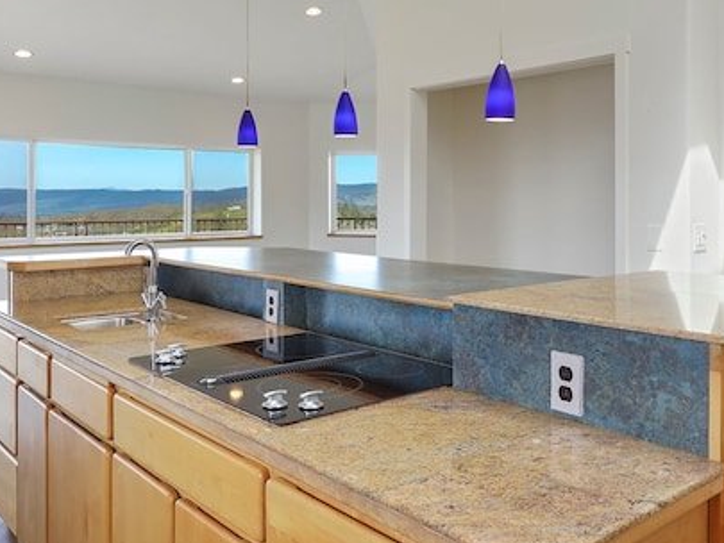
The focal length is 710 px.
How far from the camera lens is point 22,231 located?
26.6 feet

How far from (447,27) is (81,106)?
18.0 feet

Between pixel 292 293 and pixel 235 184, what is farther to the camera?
pixel 235 184

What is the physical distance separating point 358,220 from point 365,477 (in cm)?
911

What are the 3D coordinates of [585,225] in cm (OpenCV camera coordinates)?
(144, -29, 442)

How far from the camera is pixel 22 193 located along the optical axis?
8.05 metres

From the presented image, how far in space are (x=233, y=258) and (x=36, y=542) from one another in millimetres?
1252

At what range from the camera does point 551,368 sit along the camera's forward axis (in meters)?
1.39

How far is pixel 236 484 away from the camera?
1.39 metres

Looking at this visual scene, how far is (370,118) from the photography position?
30.6 ft

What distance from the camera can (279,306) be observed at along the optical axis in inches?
99.6

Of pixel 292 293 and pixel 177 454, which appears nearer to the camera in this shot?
pixel 177 454

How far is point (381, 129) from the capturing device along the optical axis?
452 centimetres

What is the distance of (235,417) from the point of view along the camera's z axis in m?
1.46

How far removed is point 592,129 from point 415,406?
3367mm

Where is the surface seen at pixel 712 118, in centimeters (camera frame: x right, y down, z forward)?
(159, -69, 305)

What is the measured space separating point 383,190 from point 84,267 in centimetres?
193

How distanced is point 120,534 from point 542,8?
298 cm

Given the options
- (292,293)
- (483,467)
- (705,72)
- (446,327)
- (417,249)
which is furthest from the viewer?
(417,249)

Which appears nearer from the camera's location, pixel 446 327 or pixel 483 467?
pixel 483 467

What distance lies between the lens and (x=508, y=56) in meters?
3.64

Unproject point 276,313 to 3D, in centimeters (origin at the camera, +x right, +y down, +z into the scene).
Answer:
(-30, 15, 255)

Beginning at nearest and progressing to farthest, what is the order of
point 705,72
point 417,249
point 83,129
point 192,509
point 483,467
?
point 483,467 < point 192,509 < point 705,72 < point 417,249 < point 83,129
